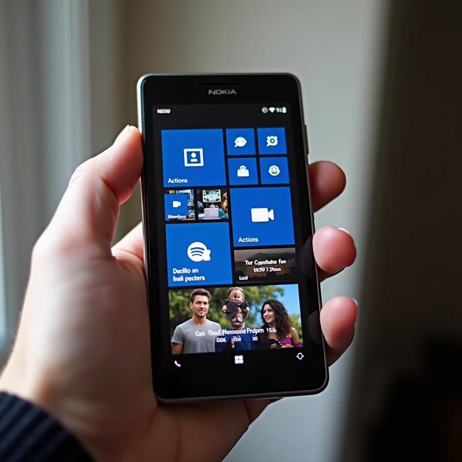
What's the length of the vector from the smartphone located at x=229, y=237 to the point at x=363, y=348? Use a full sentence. The Euclidean distance from the smartphone located at x=229, y=237 to the point at x=363, y=348 measures 14.4cm.
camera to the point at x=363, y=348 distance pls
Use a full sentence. The image puts the point at x=363, y=348 at a depth of 42.1cm.
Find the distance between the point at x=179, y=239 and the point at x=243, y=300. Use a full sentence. The point at x=179, y=239 and the point at x=243, y=300 are 3.3cm apart.
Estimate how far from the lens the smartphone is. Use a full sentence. Along the camera's viewing axis, the smartphone is 30.8cm out.
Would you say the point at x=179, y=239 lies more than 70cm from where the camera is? no
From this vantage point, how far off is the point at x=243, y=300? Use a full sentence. Along the camera's viewing axis, the point at x=243, y=300 is 30.4cm out.
